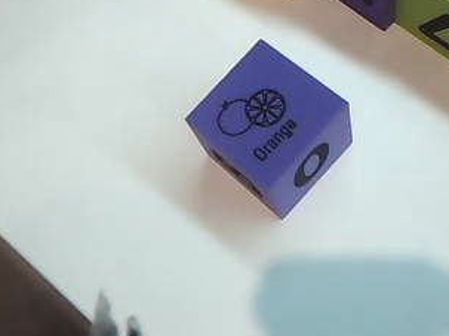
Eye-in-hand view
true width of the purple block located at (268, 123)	0.067 metres.
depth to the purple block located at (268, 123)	0.292 metres.
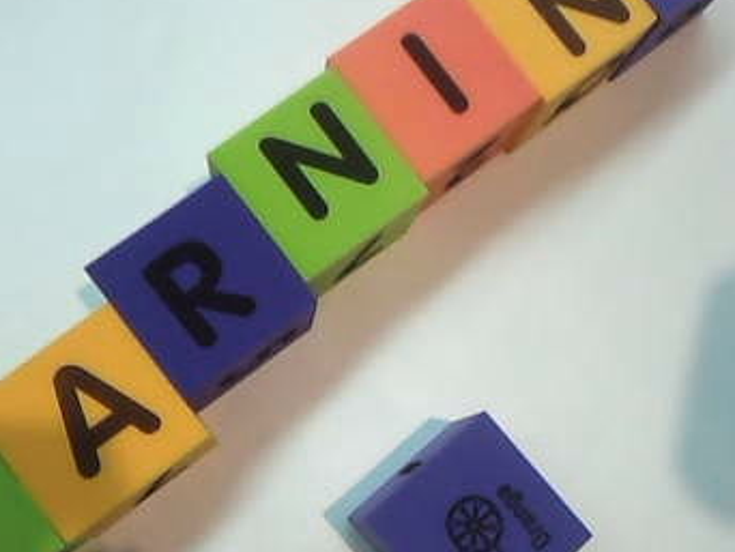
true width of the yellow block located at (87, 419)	0.049 metres.
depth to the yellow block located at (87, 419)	0.283 metres.
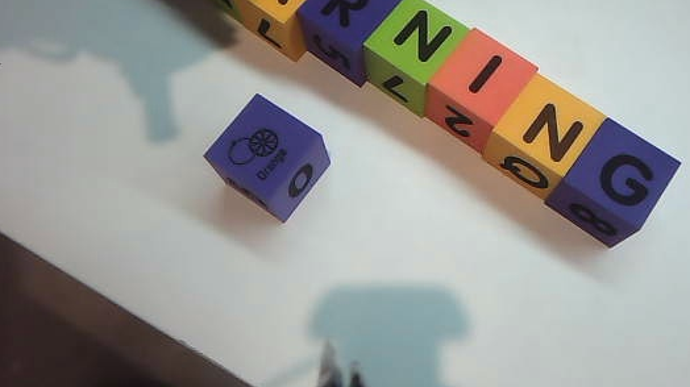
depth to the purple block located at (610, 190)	0.356 metres.
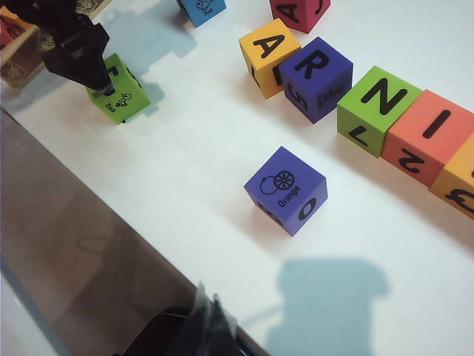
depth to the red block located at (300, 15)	0.391 metres.
